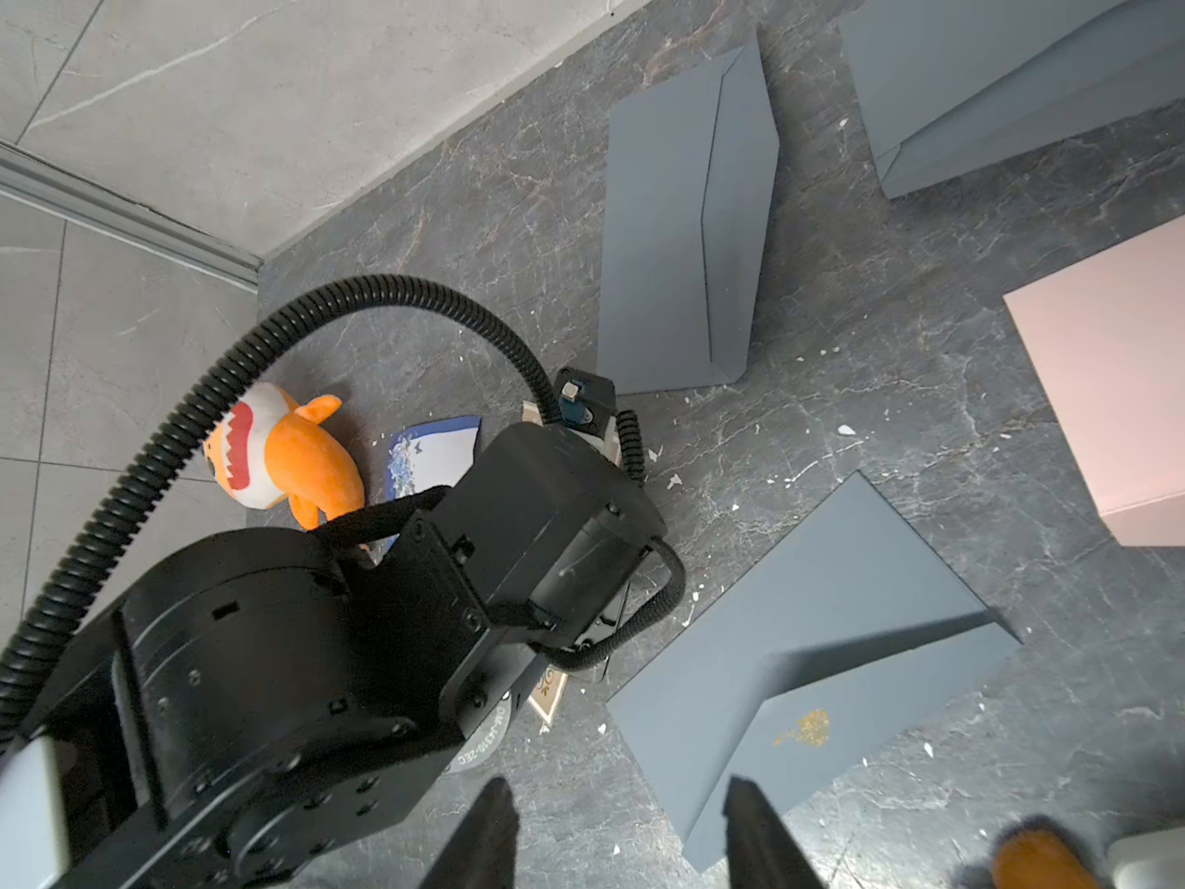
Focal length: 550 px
- the envelope at (695, 144) end-to-end length: 216 mm
- sensor-to-envelope at (695, 144) distance: 383 mm
